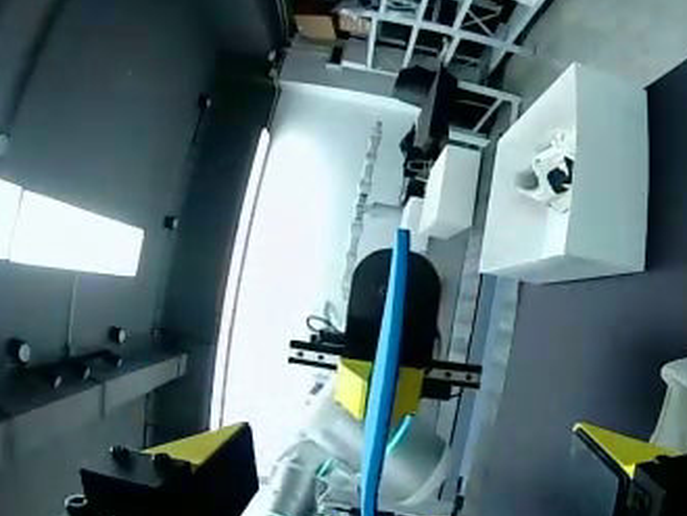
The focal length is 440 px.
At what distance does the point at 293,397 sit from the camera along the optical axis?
480.2 cm

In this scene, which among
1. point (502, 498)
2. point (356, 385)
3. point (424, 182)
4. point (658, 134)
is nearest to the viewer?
point (356, 385)

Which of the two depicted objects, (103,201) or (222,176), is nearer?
(103,201)

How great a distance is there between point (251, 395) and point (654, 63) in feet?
16.015

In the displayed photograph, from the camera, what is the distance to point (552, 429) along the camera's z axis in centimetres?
69.0

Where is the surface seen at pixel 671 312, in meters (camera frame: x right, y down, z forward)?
(0.411, 0.068, 0.439)

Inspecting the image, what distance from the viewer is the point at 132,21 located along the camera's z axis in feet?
9.748

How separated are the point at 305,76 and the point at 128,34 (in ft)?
8.209

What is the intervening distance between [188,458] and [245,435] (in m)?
0.023

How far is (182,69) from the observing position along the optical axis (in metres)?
4.145

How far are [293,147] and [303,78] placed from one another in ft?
2.910

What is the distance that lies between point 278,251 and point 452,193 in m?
3.575

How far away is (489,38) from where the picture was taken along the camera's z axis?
3716 mm

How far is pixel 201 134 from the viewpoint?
16.530 feet

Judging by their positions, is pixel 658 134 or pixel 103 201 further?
pixel 103 201

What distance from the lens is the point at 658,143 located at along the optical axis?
0.510m

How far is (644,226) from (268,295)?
4636 mm

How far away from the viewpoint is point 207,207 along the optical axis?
4.992 meters

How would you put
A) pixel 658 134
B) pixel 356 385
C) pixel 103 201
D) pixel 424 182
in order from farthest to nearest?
pixel 424 182, pixel 103 201, pixel 658 134, pixel 356 385

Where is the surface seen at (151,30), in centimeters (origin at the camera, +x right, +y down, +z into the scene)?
(-180.2, -201.8, 330.5)

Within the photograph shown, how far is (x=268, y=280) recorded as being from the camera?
4964 millimetres

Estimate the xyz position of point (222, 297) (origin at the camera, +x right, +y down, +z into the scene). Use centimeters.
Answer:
(-139.9, 44.2, 489.9)

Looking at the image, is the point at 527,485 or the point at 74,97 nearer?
the point at 527,485
